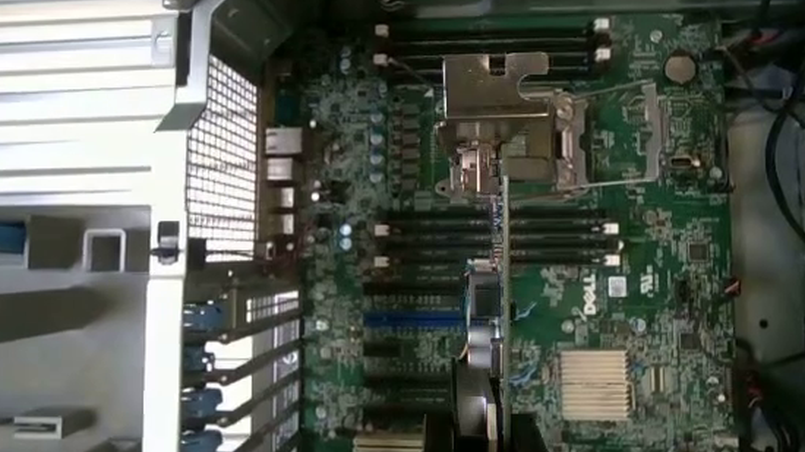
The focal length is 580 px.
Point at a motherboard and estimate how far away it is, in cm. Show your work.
Position in the image: (622, 290)
Edges: (291, 250), (729, 243)
Size in pixels = √((729 − 291)² + (250 − 243)²) = 438 px
Real size ≈ 29.1 cm
Distance from the camera = focal length × real size / size in pixels = 580 × 29.1 / 438 = 38.5 cm
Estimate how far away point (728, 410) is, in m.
0.367
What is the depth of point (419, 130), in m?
0.397
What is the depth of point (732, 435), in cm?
36.6
